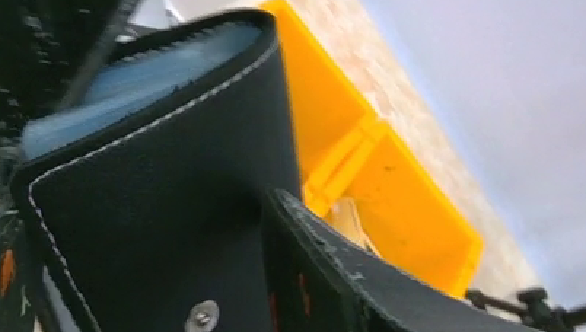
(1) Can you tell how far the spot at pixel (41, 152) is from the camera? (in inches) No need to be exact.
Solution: 5
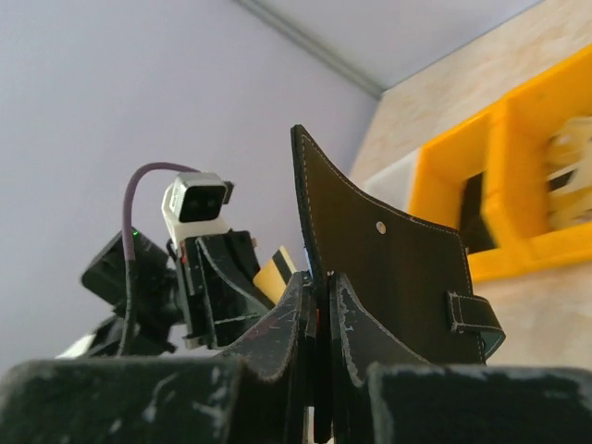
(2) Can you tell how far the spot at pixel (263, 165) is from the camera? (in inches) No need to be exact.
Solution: 35
